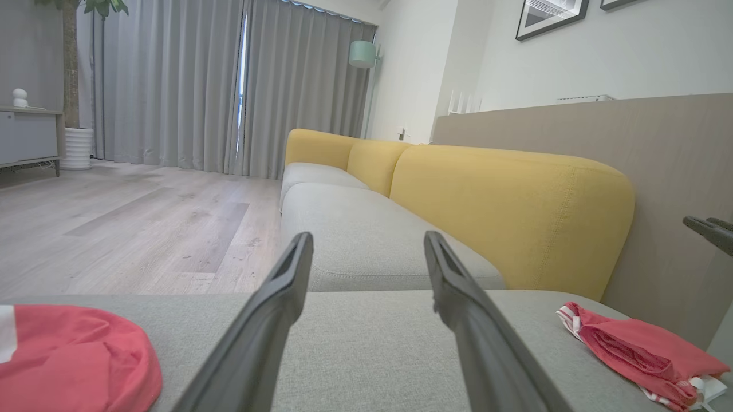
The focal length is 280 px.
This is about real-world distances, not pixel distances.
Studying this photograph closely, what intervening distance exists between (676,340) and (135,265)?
1.523 metres

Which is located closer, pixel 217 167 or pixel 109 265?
pixel 109 265

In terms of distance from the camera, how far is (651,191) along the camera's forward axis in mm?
752

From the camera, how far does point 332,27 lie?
129.11 inches

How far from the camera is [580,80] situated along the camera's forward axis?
124.2cm

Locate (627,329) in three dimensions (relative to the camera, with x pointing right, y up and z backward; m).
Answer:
(0.375, -0.161, -0.384)

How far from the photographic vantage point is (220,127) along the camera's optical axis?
321.5cm

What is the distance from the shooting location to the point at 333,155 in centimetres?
278.3

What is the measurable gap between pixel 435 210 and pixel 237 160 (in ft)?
9.531

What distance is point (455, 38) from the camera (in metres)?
1.801

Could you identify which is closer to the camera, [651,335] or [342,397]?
[342,397]

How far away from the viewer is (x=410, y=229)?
910mm

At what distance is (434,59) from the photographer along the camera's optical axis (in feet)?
6.447

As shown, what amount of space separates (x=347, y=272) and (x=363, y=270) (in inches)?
1.51

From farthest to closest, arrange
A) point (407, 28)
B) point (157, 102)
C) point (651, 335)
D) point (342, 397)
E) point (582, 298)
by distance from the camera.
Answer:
point (157, 102) > point (407, 28) > point (582, 298) > point (651, 335) > point (342, 397)

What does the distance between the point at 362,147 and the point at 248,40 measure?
199.5 cm

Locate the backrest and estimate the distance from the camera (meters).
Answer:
(504, 206), 0.853 meters

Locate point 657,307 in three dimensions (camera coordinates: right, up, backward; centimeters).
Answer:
(78.2, -24.2, -71.3)
